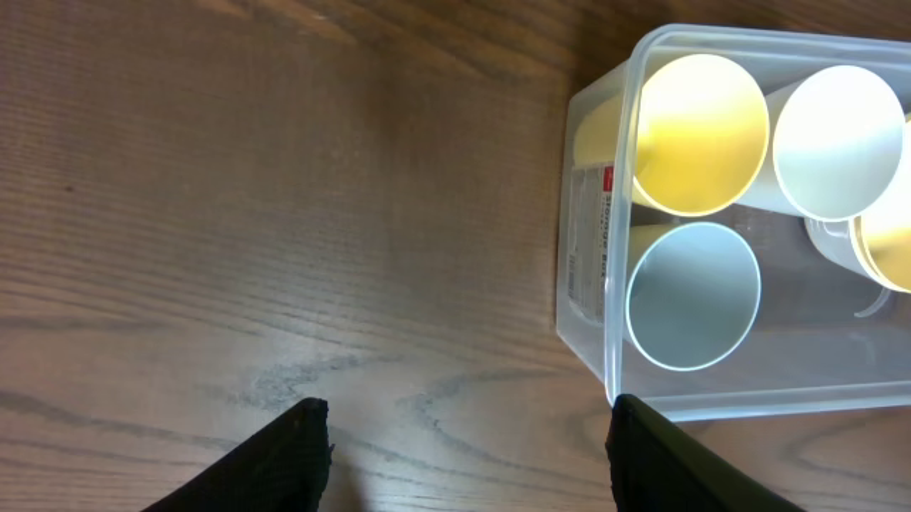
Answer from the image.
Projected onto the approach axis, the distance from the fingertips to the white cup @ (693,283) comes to 16.7 centimetres.
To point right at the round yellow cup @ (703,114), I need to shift 13.3 centimetres right and 3.2 centimetres up.
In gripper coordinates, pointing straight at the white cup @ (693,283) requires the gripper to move down.
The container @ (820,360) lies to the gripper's right.
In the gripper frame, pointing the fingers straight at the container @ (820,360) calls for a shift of 28.7 centimetres right and 16.2 centimetres down.
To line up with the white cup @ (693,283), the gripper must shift right.
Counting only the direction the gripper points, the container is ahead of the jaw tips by 22.1 centimetres.
